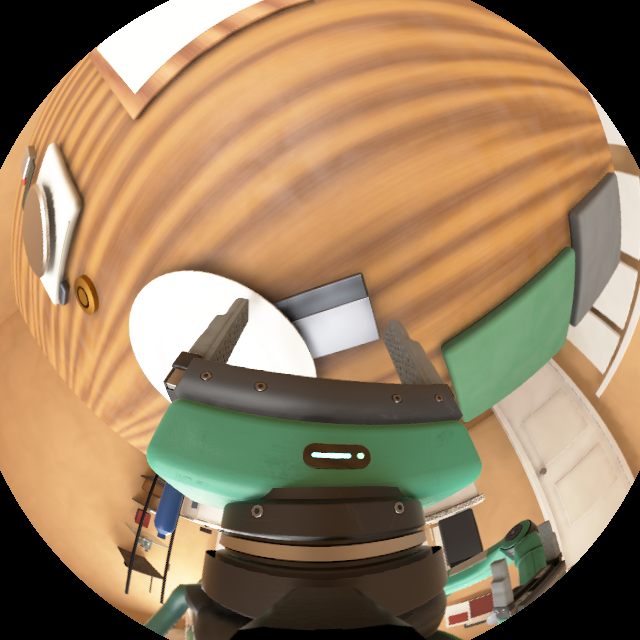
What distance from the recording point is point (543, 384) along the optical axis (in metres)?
1.02

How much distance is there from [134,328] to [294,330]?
0.20 m

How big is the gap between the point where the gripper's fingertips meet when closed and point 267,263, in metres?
0.07

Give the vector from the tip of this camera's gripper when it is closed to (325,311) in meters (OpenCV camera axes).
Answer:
(0.005, -0.007, 0.020)

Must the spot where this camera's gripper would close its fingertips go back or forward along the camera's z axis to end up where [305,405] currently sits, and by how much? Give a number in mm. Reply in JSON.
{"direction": "back", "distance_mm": 99}

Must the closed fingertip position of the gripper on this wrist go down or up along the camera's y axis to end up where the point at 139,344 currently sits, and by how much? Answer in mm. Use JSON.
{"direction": "down", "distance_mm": 30}

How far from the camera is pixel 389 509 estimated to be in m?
0.03

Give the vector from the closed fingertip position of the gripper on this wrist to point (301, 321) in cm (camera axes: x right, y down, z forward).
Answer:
(-1.6, 0.1, 2.5)

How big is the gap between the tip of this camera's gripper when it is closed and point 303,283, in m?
0.04

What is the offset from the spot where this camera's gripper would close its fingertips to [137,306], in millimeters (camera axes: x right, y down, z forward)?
(-194, -14, 4)

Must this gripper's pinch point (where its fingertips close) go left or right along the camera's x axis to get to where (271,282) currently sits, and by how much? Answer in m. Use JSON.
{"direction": "left", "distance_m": 0.042}

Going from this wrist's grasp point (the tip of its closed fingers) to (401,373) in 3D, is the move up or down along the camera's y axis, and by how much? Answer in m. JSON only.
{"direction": "down", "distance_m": 0.036}

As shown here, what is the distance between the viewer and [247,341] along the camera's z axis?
0.20m

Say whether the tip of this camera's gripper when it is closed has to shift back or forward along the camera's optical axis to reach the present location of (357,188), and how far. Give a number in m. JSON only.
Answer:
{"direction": "back", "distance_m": 0.023}

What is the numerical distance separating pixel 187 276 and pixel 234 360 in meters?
0.10

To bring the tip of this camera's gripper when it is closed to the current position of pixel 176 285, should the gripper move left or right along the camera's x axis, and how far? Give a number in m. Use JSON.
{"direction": "left", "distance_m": 0.129}

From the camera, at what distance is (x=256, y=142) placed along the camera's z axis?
0.12 metres

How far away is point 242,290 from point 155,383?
8.34 inches

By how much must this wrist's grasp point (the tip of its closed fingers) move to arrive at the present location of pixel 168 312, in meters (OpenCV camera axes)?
(-0.153, -0.008, 0.013)

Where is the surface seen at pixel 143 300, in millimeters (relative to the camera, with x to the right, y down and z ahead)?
(-181, -20, 166)
